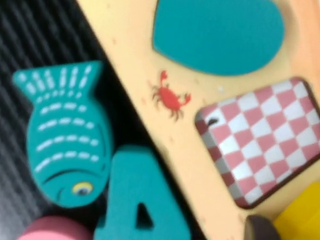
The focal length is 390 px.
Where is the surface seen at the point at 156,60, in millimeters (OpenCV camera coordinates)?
(-1, -17, 110)

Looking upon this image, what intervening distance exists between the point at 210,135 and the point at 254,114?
0.047 feet

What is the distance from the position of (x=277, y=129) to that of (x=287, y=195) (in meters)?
0.020

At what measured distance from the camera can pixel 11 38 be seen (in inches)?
4.51

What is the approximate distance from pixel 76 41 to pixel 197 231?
0.223 ft

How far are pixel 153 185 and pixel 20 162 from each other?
4.2cm

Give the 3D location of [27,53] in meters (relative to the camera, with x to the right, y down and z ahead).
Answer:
(-0.038, -0.019, 0.115)

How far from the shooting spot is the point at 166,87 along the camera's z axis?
11.1cm

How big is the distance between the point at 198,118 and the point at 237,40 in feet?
0.079

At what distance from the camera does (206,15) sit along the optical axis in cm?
10.6

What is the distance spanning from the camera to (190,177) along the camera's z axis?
4.54 inches

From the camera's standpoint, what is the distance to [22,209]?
4.78 inches

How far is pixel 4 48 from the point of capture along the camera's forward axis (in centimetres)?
11.5

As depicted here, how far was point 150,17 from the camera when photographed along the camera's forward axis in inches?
4.23

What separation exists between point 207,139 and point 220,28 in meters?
0.031

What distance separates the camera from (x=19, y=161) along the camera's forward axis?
11.9 centimetres

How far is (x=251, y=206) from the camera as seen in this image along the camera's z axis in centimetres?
11.7

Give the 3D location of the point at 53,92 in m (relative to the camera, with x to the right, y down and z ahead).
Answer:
(-0.028, -0.007, 0.105)
